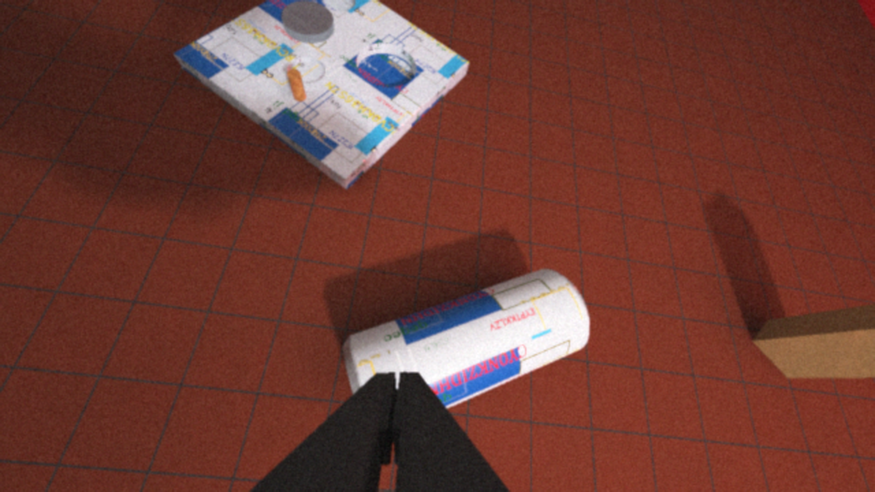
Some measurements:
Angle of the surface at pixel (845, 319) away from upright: 0°
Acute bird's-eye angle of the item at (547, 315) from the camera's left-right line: 21°
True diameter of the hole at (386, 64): 2 inches
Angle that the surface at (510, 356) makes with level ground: 31°
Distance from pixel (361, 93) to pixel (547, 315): 8 inches
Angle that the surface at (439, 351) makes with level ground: 3°
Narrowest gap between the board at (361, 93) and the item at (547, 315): 4 inches
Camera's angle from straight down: 24°
